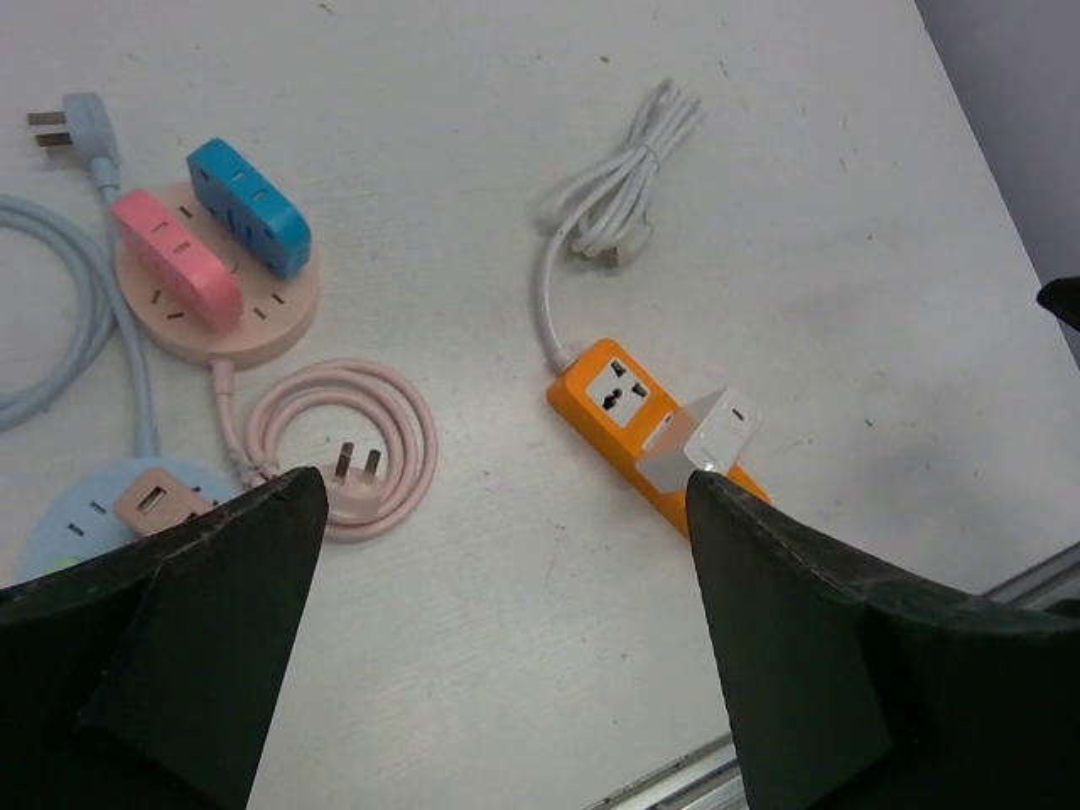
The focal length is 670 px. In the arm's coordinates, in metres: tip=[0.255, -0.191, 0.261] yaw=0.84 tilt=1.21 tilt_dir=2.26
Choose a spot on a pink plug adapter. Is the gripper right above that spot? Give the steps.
Pink plug adapter: at (171, 252)
Going straight down, the gripper lands at: (363, 559)
Gap right in the picture ~ -0.104 m
Gap up in the picture ~ 0.123 m
Picture right, in the arm's axes = (cos(yaw), sin(yaw)) = (cos(0.84), sin(0.84)) = (0.667, 0.745)
Picture up, in the arm's axes = (-sin(yaw), cos(yaw)) = (-0.745, 0.667)
Move = gap right * picture right + gap up * picture up = -0.104 * (0.667, 0.745) + 0.123 * (-0.745, 0.667) = (-0.161, 0.005) m
New position = tip + move = (0.255, -0.191) + (-0.161, 0.005) = (0.094, -0.186) m
Distance to move = sqrt((-0.161)**2 + 0.005**2) = 0.161 m
Lined up (within 0.02 m)? 0.161 >= 0.02, so no
